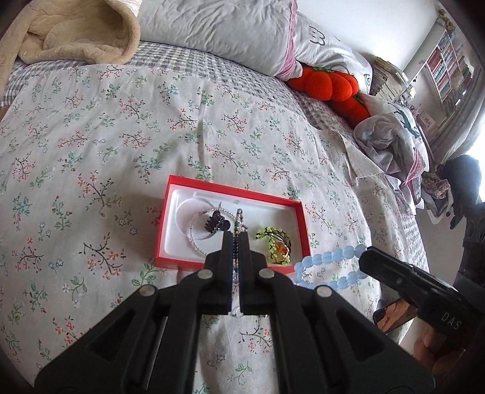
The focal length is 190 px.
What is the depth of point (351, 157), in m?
0.489
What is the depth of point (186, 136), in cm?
32.4
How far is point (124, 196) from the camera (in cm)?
20.9
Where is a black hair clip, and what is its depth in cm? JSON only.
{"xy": [216, 223], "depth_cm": 19.9}
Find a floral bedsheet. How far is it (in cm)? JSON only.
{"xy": [93, 141], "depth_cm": 23.0}
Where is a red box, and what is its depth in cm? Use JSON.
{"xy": [160, 262], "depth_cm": 15.9}
